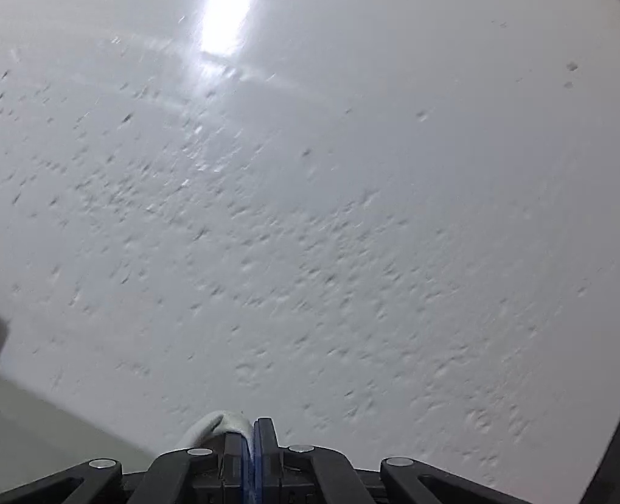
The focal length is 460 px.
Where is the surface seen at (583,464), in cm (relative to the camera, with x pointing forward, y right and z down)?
(75.7, 60.1, 41.5)

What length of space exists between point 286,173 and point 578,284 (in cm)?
61.9

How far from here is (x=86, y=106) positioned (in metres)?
0.820

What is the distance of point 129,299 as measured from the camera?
2.531 feet

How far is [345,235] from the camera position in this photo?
801mm

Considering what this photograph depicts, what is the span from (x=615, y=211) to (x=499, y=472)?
607 mm

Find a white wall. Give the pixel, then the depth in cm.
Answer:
(312, 198), 80.8 cm

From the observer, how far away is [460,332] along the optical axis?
785mm

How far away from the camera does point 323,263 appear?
31.20 inches

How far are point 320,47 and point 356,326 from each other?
54.9 cm

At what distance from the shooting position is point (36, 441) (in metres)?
0.623

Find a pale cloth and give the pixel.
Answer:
[212, 429]

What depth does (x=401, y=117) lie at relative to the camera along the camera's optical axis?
0.838 meters

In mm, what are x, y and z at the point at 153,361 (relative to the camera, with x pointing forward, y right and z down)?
(758, -279, 193)

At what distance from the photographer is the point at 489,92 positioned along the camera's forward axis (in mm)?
858

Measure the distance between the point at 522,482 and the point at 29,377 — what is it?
1.012 m
